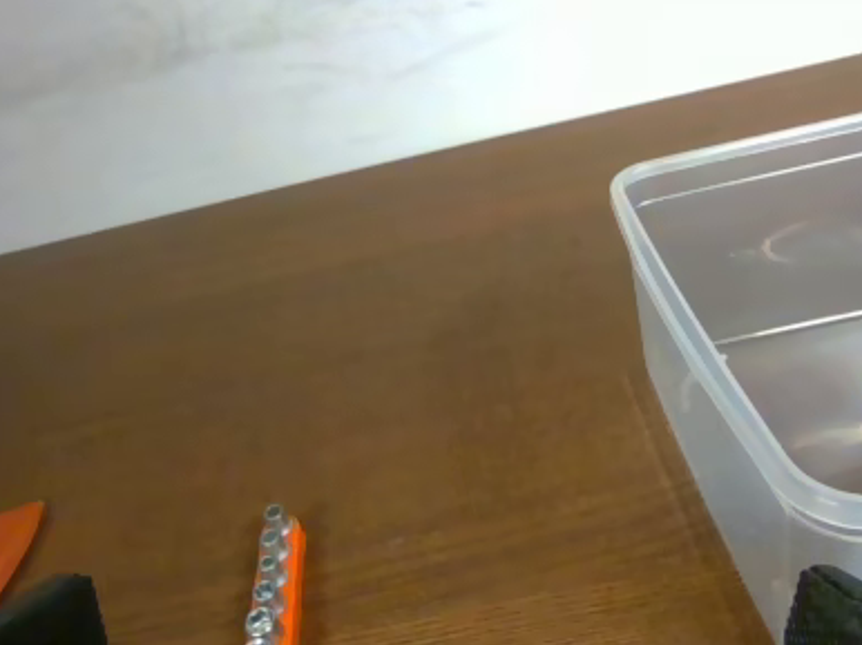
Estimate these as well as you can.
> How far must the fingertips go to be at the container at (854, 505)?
11.8 centimeters.
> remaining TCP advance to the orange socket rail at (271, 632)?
12.4 centimeters.
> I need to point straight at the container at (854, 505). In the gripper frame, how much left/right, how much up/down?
Right by 9.3 centimeters; down by 3.3 centimeters.
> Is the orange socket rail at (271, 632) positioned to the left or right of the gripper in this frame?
Left.
